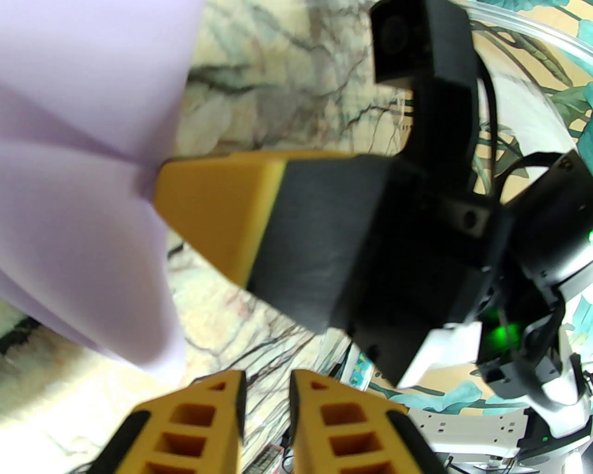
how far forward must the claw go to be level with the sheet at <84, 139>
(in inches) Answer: 0.5 inches
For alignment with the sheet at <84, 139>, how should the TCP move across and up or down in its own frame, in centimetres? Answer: 4.3 centimetres to the left and 7.2 centimetres up
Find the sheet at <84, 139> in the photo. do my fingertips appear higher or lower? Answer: lower
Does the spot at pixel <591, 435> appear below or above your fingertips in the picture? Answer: below
